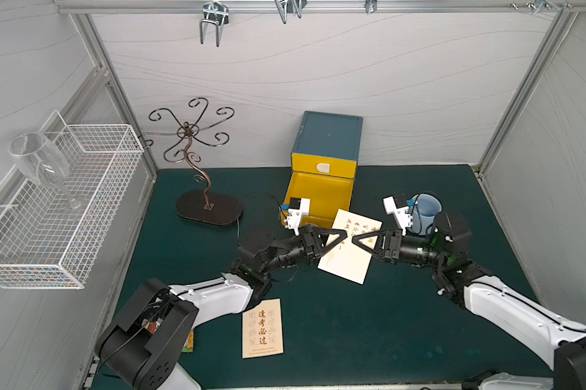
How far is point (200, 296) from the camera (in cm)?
52.9
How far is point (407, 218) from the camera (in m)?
0.74
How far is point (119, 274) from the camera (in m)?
1.03
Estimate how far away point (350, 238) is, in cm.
75.4
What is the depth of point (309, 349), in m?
0.84
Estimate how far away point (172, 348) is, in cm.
45.4
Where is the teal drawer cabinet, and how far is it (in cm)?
(324, 134), 102.7 cm
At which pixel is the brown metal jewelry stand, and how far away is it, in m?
(210, 207), 1.112 m
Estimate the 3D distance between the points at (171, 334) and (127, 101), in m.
0.83
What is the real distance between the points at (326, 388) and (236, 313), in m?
0.33
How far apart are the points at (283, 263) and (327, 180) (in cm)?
44.2
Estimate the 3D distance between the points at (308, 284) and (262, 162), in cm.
63.3
